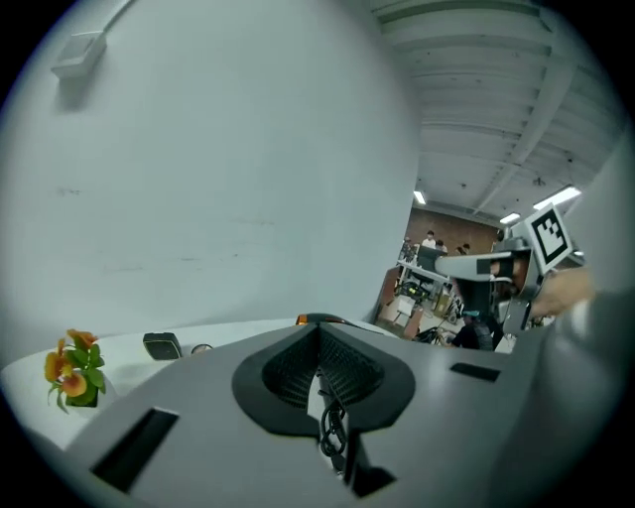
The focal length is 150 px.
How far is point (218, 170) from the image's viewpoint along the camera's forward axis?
0.811 feet

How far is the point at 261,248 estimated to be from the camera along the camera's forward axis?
1.227ft

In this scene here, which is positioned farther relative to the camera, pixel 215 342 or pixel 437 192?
pixel 437 192

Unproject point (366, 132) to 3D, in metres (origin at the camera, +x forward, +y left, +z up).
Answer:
(0.530, -0.212, 0.521)

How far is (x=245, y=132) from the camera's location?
25.3 cm

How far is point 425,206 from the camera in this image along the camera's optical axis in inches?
162.96

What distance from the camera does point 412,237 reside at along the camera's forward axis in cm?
448.9

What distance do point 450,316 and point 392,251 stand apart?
2593 mm

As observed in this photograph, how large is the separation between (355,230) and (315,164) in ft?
1.198

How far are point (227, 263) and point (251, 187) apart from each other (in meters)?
0.185

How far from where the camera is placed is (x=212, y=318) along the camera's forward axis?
321 millimetres

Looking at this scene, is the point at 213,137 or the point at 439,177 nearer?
the point at 213,137

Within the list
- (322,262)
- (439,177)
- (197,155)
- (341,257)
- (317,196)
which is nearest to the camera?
(197,155)

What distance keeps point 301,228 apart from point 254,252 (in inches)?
6.17

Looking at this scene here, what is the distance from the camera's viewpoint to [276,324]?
1.305 feet

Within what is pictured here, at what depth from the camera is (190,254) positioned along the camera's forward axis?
0.838ft

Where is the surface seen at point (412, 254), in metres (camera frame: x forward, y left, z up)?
(3.007, -2.100, -0.046)
